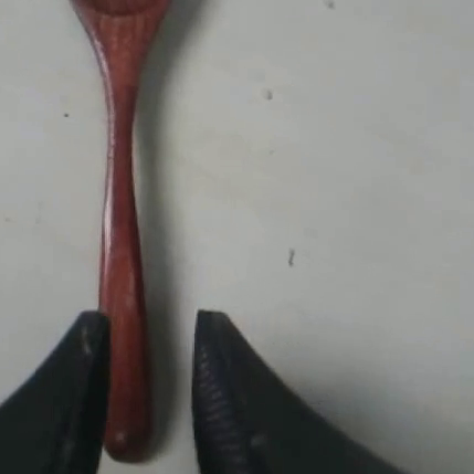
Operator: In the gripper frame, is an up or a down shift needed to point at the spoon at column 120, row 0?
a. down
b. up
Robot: b
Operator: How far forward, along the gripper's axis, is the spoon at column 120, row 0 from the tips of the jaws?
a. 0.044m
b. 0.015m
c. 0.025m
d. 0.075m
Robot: d
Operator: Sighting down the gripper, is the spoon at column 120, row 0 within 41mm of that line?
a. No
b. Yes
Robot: a
